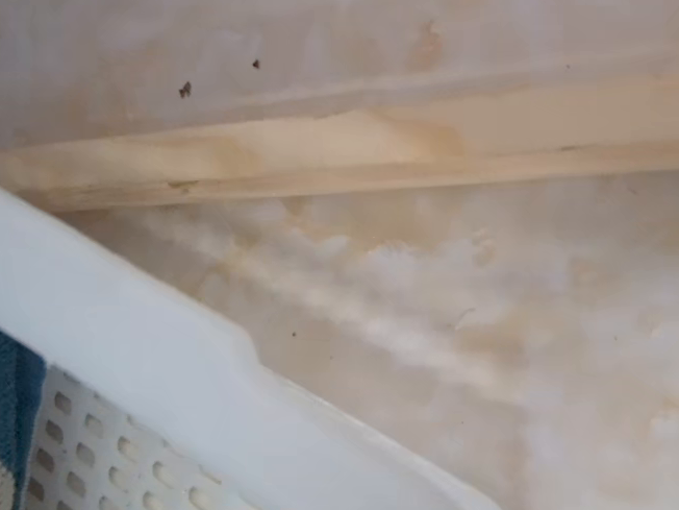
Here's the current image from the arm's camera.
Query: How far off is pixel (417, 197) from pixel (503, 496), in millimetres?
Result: about 78 mm
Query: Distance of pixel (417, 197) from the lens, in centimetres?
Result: about 19.3 cm
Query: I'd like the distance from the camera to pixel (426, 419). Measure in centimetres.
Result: about 18.9 cm
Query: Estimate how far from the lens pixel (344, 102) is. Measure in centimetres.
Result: about 20.8 cm
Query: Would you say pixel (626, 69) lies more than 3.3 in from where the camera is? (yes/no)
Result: yes
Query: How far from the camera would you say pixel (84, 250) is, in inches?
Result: about 4.1 in
